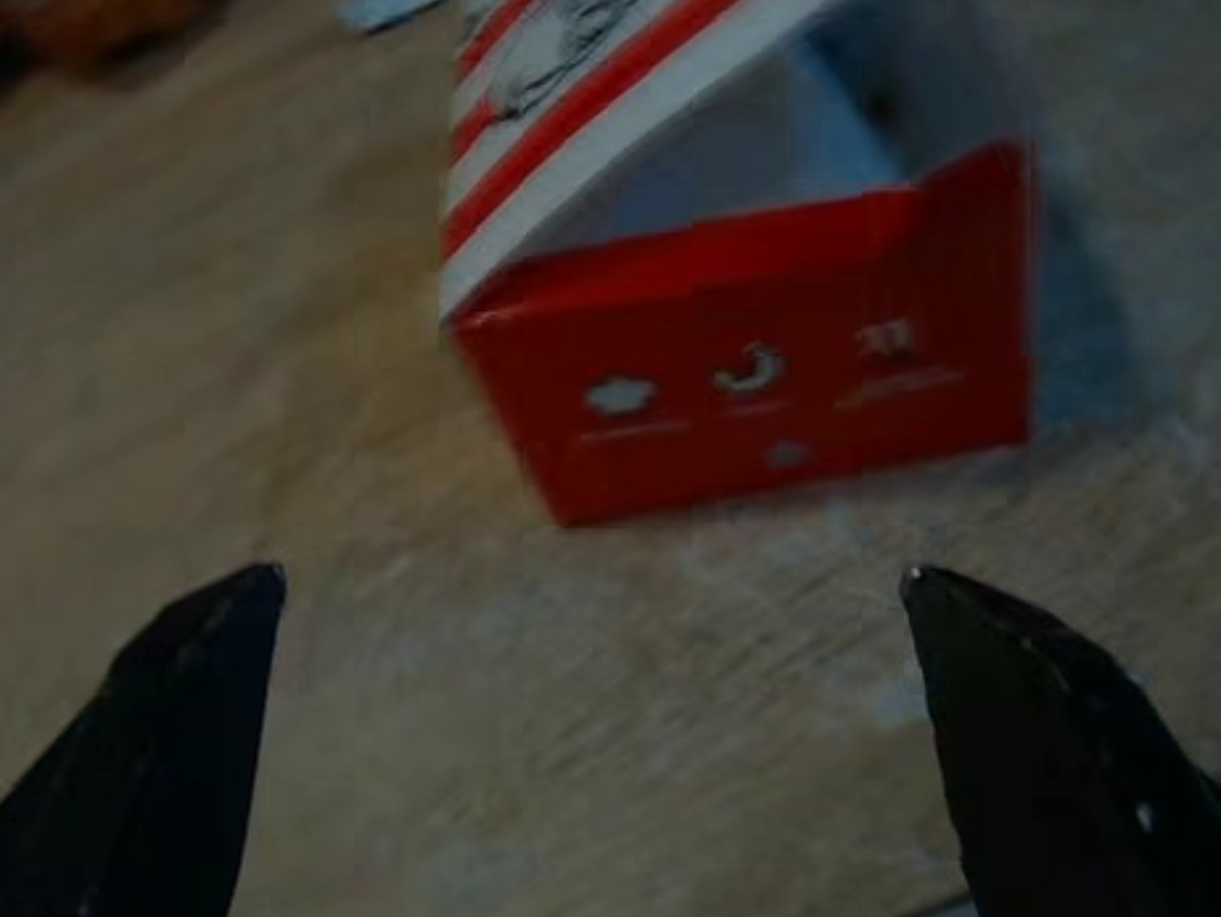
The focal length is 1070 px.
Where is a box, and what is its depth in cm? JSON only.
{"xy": [743, 173], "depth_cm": 19.0}
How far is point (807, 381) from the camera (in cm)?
21.4
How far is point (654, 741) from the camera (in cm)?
21.4
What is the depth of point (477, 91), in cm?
24.9
